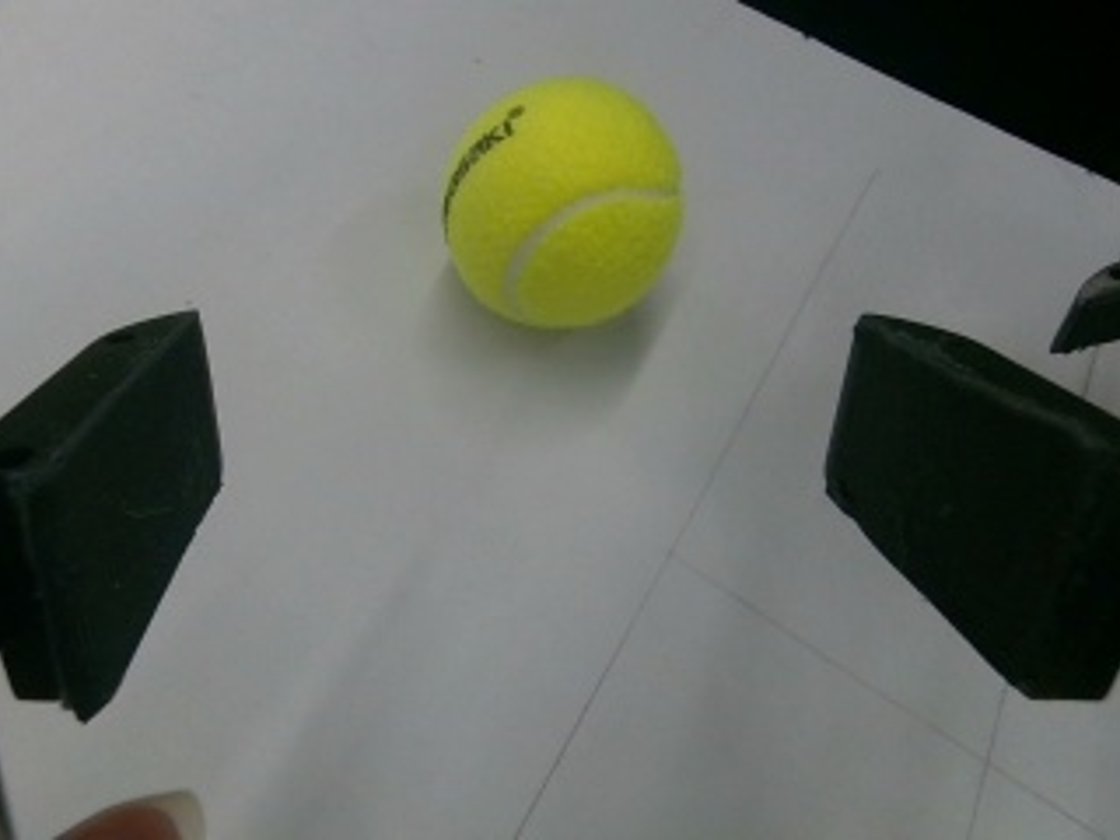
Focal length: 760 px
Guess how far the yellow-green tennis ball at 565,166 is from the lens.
182 mm.

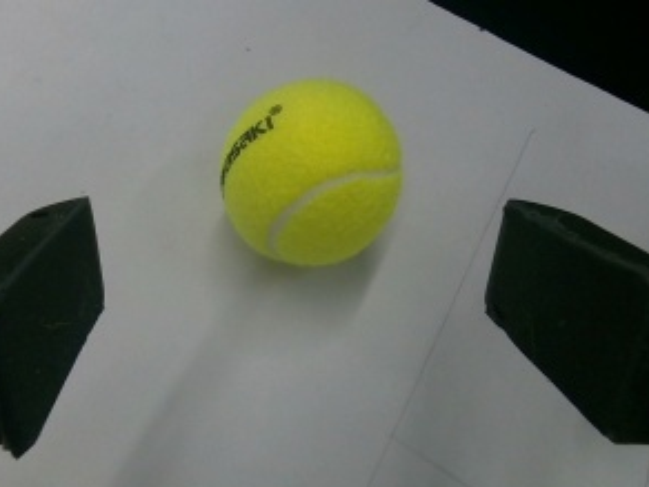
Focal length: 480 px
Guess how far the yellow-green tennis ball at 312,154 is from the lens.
148 mm.

